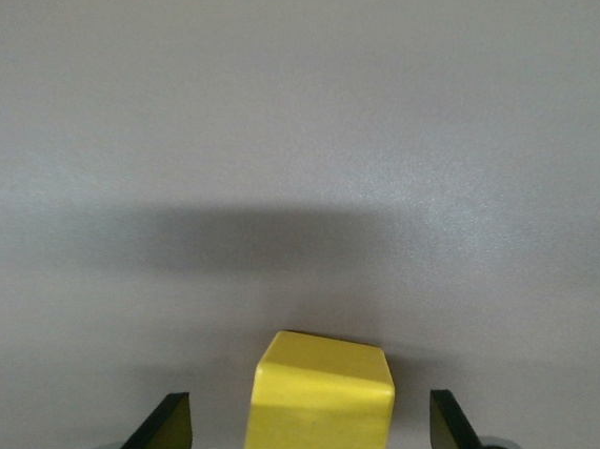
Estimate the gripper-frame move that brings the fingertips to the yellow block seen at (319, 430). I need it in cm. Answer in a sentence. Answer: To land the fingertips on the yellow block seen at (319, 430), translate the gripper 0.4cm to the right, 0.4cm down and 1.7cm back.
